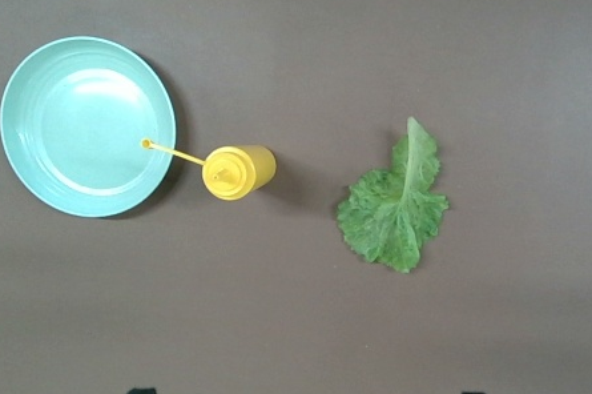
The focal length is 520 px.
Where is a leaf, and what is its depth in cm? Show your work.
Location: (390, 213)
Edges: (359, 253), (438, 162)
Apparent size = √((438 − 359)² + (253 − 162)²) = 121 px
Real size ≈ 13.9 cm
Depth = focal length × real size ÷ apparent size = 520 × 13.9 ÷ 121 = 59.7 cm
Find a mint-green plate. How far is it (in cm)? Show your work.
Location: (83, 100)
Edges: (87, 36), (87, 216)
Apparent size = 216 − 36 = 180 px
Real size ≈ 19.9 cm
Depth = focal length × real size ÷ apparent size = 520 × 19.9 ÷ 180 = 57.5 cm
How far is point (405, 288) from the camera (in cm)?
61.3
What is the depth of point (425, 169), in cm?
58.1
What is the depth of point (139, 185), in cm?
58.6
